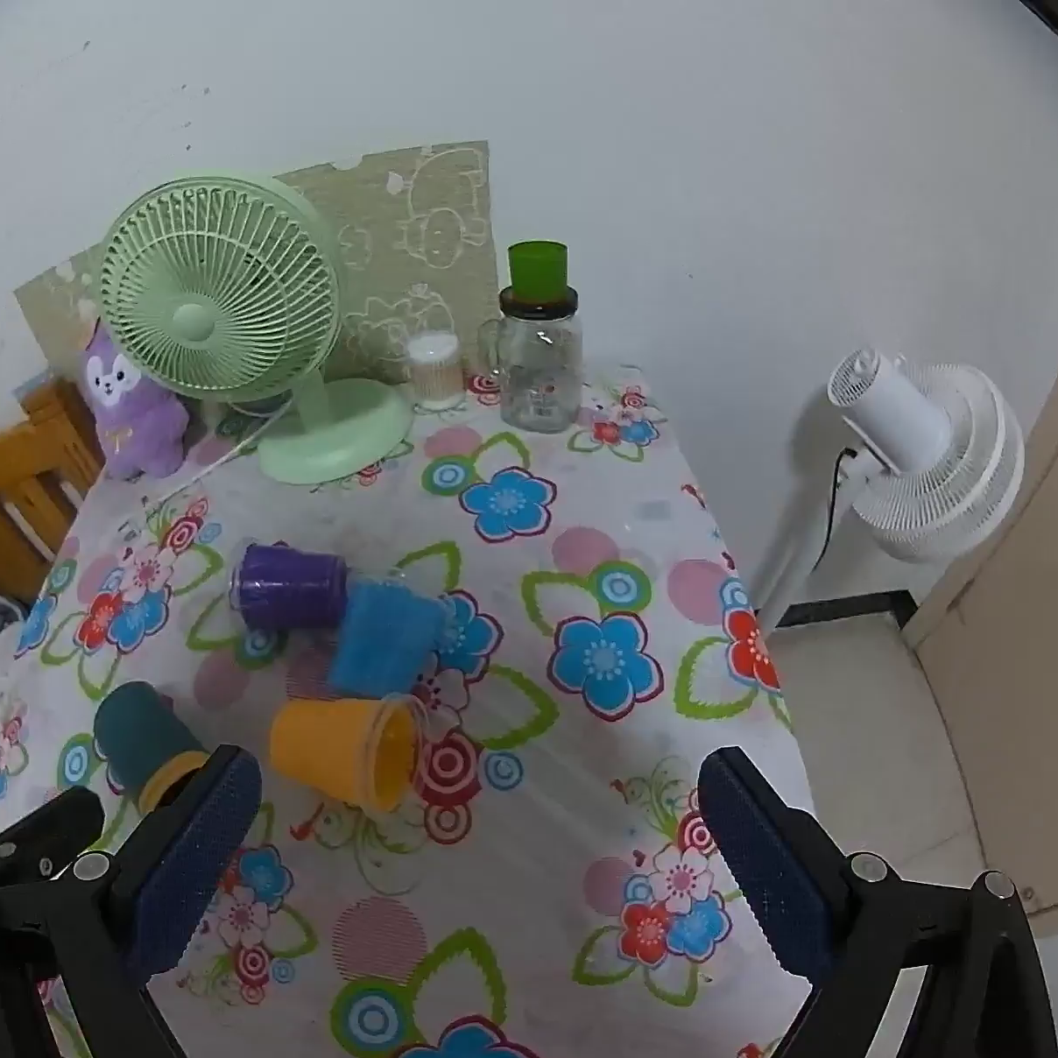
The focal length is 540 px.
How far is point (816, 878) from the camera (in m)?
0.063
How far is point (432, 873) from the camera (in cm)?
29.5
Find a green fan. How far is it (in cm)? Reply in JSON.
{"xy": [222, 274], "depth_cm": 29.5}
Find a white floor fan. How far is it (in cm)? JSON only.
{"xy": [937, 491], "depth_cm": 45.8}
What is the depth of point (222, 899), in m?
0.287
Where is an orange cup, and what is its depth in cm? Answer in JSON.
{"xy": [353, 749], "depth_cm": 27.7}
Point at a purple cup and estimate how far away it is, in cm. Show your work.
Position in the image: (280, 587)
Edge pixels: (285, 628), (291, 547)
Size in the image = sqrt((291 - 285)^2 + (628 - 547)^2) = 81 px
True size ≈ 6.0 cm
Depth = focal length * true size / size in the image = 540 * 6.0 / 81 = 40.0 cm
